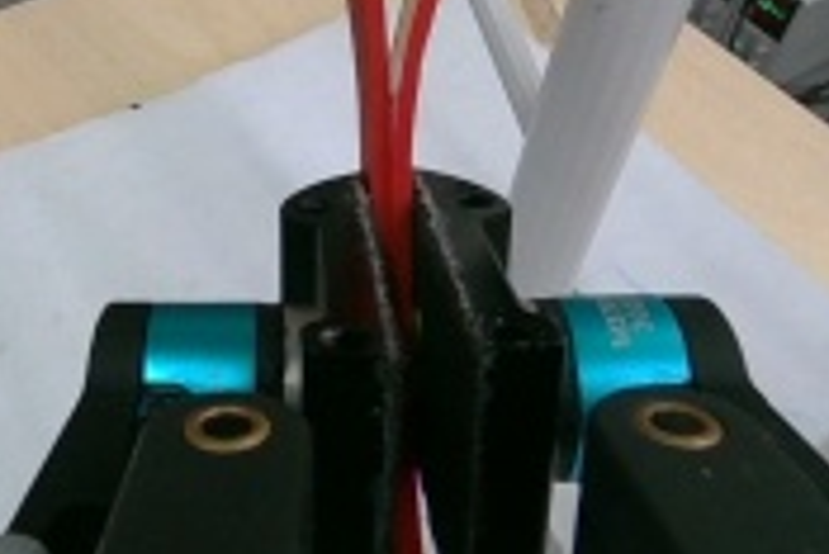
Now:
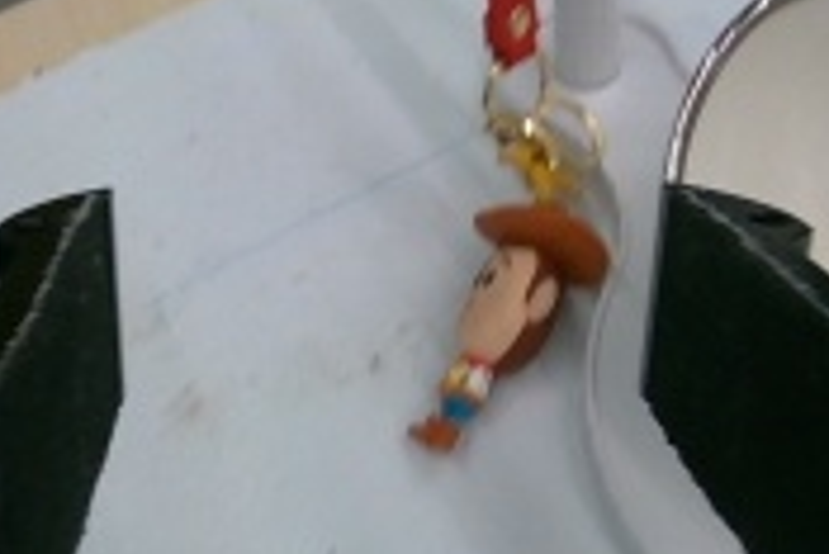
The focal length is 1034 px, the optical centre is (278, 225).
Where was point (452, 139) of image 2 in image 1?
hidden
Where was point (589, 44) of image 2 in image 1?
hidden
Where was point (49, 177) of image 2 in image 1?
out of view
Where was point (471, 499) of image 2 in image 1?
out of view
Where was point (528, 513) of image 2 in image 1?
out of view
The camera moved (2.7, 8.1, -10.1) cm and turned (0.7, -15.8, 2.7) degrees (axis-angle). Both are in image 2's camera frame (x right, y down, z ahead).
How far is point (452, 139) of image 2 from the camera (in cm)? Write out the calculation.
Match in image 1: hidden, so can't triangulate
Estimated depth ≈ 34.5 cm
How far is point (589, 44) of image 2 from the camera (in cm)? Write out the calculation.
Match in image 1: hidden, so can't triangulate
Estimated depth ≈ 31.8 cm
